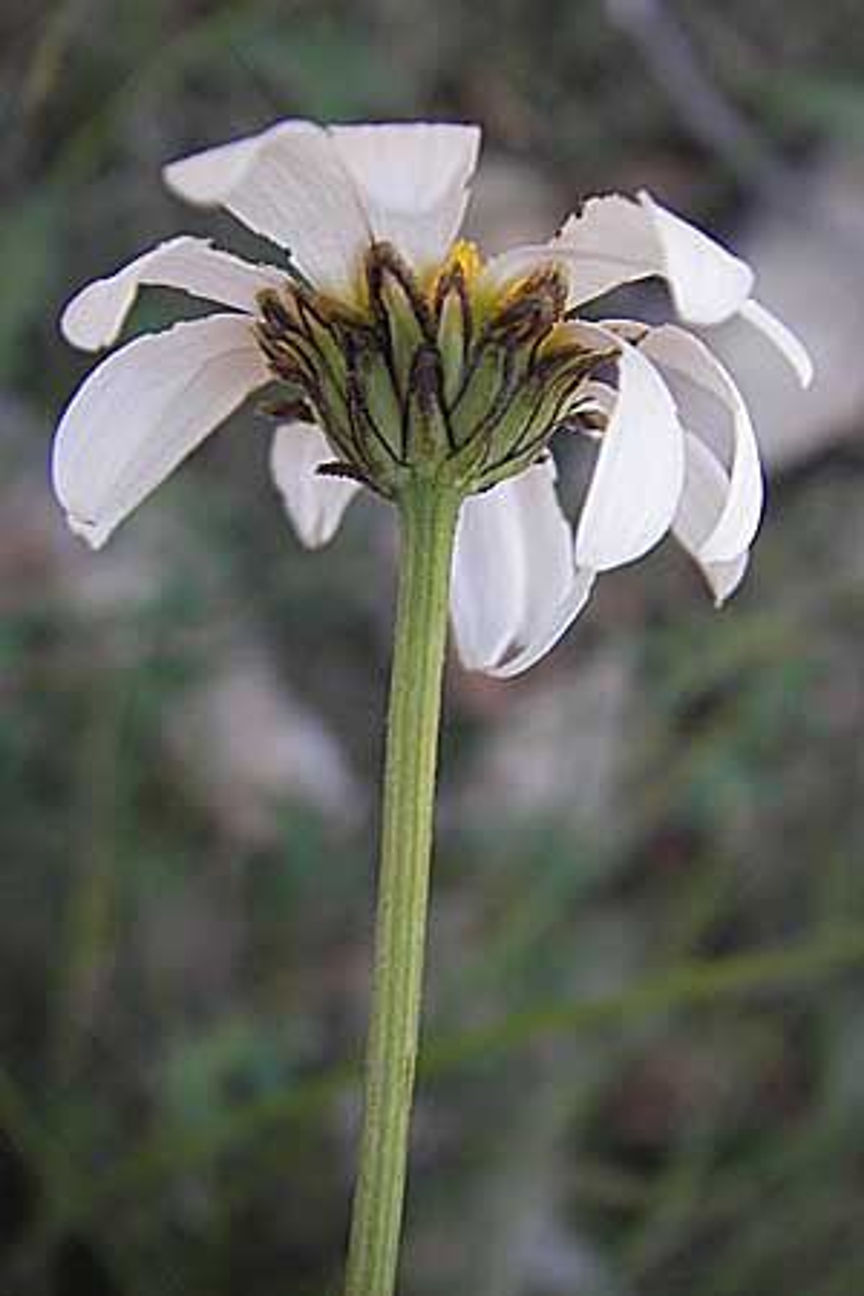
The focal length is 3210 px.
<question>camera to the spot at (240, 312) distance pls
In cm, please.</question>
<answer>15.6</answer>
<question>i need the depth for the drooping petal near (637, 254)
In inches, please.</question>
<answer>5.6</answer>
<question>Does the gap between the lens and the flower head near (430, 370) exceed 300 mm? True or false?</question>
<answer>False.</answer>
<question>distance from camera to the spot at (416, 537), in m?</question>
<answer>0.144</answer>
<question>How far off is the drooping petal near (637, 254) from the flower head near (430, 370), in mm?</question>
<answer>11</answer>
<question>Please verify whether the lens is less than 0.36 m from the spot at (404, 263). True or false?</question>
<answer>True.</answer>
